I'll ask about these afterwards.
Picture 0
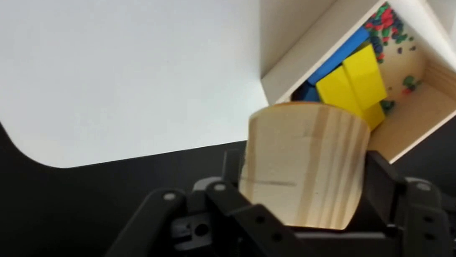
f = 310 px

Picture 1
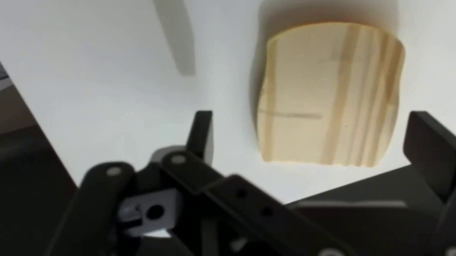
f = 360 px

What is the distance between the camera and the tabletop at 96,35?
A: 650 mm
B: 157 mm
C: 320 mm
B
